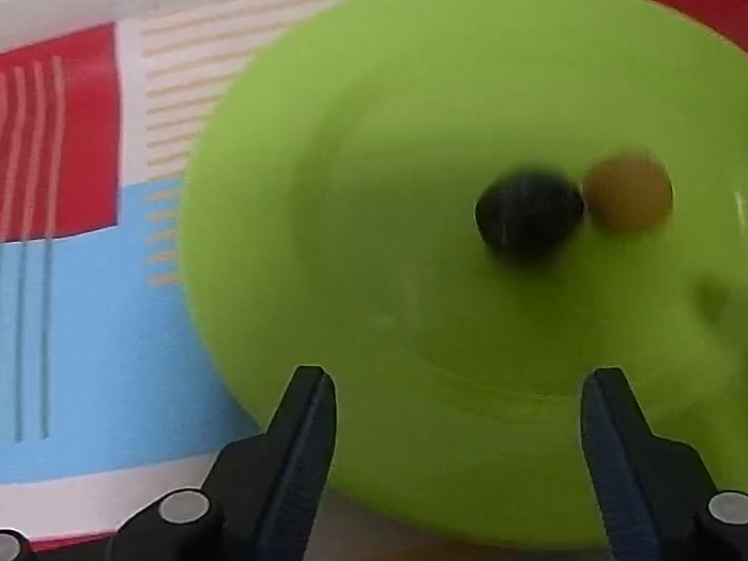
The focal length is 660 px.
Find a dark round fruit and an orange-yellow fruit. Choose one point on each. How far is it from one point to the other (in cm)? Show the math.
Dark round fruit: pixel (531, 214), depth: about 18.4 cm
Orange-yellow fruit: pixel (632, 193), depth: about 19.2 cm
Gap across the image: about 3.3 cm
Depth gap = 19.2 - 18.4 = 0.8 cm
Distance = sqrt(gap across the image^2 + depth gap^2) = sqrt(3.3^2 + 0.8^2) = 3.4 cm
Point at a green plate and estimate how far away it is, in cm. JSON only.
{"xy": [360, 91], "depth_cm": 22.6}
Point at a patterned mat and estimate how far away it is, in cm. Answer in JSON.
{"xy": [28, 262], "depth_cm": 18.5}
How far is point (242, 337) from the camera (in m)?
0.160
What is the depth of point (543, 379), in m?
0.172
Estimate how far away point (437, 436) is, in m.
0.152
